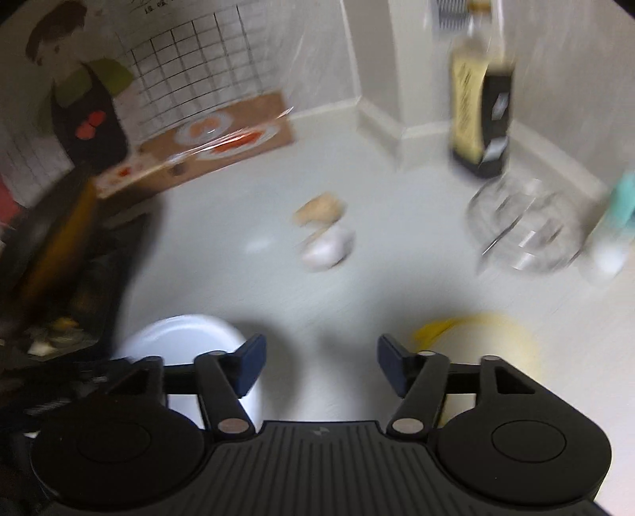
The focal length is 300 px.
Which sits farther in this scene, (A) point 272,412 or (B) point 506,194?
(B) point 506,194

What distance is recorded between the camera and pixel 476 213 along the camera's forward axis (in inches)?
13.71

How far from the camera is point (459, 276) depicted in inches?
11.62

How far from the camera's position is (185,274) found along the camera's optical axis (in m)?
0.384

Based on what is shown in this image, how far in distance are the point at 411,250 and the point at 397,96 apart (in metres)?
0.238

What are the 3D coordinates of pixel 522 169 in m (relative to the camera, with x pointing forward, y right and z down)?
(0.375, 0.325, -0.162)

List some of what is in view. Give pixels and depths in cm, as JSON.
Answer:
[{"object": "yellow plate", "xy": [512, 337], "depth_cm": 23.3}]

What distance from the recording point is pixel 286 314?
0.310 m

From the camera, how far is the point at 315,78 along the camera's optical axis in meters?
0.472

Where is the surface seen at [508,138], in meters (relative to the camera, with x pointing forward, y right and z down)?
(0.337, 0.274, -0.193)

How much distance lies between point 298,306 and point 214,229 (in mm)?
212

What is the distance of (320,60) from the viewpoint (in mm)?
447

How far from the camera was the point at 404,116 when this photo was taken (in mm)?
380

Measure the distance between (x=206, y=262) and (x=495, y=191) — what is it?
1.401 ft

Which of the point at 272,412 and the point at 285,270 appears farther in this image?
the point at 285,270

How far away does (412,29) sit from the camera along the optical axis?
10.97 inches

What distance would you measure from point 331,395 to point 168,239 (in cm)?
37.2

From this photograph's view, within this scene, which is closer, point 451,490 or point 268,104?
point 451,490
